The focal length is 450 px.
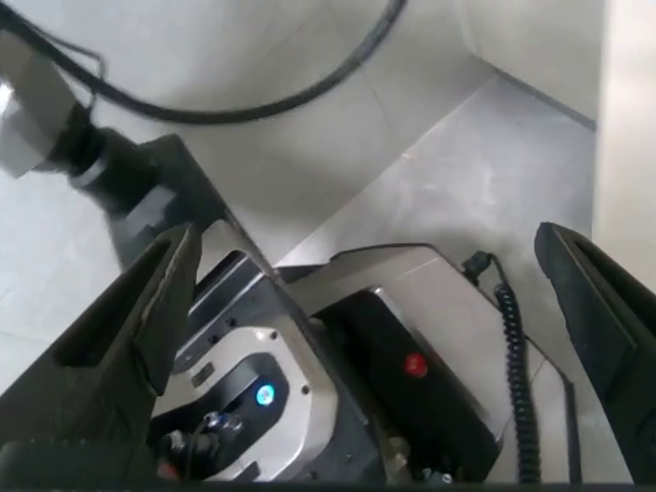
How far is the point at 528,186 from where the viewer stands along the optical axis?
0.829 metres

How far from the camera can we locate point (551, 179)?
31.80 inches

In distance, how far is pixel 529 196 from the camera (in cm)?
82.2

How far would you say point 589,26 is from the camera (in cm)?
49.2

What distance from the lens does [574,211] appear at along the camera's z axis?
2.519 ft

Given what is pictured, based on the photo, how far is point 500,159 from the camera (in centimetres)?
87.7

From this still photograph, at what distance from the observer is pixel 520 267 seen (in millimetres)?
783

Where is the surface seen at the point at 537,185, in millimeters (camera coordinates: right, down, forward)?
(388, -112, 820)

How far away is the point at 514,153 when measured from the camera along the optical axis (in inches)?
34.00

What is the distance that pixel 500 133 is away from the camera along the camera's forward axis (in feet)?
2.931
